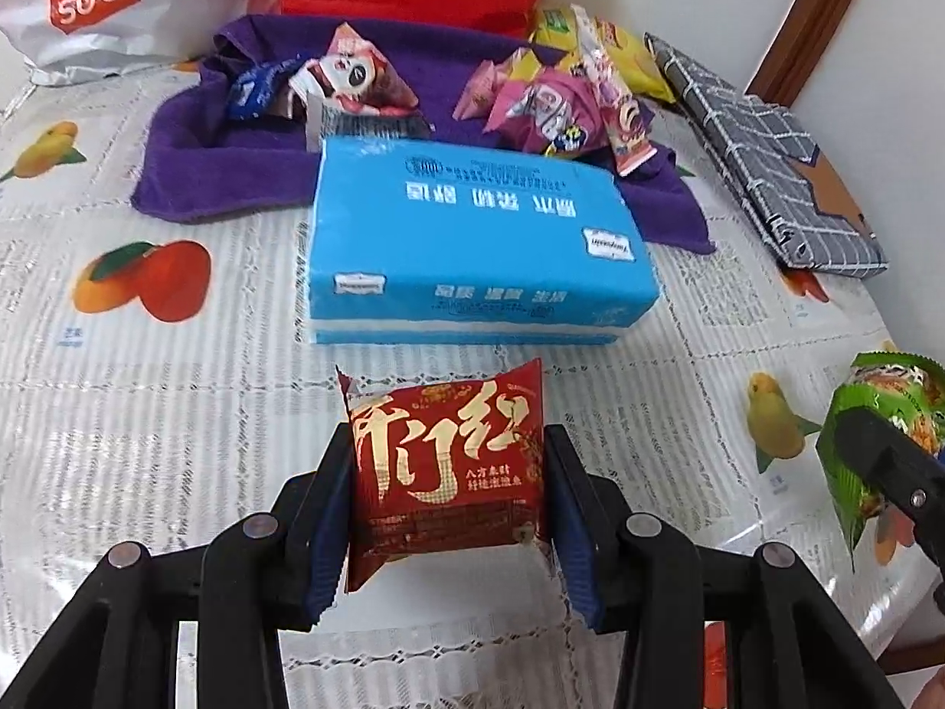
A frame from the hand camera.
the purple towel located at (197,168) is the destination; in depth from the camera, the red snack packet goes farther
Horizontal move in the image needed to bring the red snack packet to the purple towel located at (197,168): left.
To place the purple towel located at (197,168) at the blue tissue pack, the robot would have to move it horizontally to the right in the image.
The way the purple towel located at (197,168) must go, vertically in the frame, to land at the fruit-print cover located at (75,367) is down.
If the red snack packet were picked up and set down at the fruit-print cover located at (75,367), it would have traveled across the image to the left.
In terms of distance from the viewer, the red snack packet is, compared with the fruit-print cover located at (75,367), closer.
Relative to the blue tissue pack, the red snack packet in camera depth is closer.
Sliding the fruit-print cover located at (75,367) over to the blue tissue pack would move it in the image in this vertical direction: up.
